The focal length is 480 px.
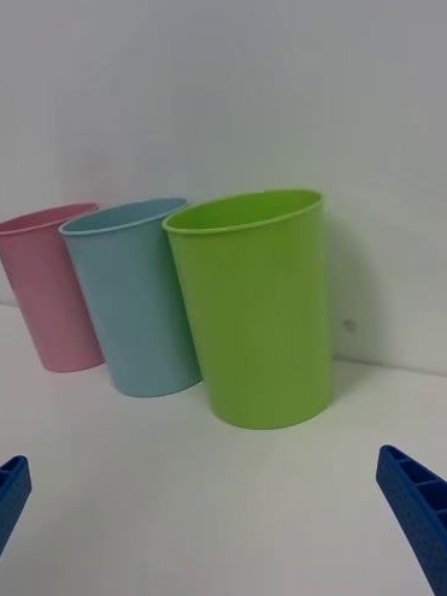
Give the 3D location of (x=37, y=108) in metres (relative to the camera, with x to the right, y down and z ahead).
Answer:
(-0.292, -0.298, 0.750)

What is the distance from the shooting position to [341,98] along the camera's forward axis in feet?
1.619

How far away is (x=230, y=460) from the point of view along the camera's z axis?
18.38 inches

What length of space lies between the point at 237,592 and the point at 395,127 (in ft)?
1.429

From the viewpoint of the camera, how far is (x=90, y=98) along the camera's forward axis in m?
0.679

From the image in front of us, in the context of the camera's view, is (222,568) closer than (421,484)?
No

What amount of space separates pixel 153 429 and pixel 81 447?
84mm

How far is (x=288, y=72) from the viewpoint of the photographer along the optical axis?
51.4 cm

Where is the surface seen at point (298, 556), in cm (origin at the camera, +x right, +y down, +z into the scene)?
(5.8, 19.9, 35.2)

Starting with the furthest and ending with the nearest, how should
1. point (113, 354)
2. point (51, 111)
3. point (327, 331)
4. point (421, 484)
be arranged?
1. point (51, 111)
2. point (113, 354)
3. point (327, 331)
4. point (421, 484)

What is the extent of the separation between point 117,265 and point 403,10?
1.186 feet

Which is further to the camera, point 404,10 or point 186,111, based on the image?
point 186,111

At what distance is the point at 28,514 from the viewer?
435mm

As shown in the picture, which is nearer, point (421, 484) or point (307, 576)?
point (421, 484)

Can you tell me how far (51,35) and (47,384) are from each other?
49.7 centimetres

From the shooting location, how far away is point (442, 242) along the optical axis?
49.2cm

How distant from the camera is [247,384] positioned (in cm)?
48.7

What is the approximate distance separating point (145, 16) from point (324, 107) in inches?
10.07

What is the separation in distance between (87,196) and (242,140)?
11.84 inches

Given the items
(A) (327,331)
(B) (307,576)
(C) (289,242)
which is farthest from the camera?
(A) (327,331)

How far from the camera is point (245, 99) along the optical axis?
1.812 ft

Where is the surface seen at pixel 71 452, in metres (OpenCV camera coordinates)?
(-0.171, 0.174, 0.516)

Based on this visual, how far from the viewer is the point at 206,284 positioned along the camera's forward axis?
1.502 ft
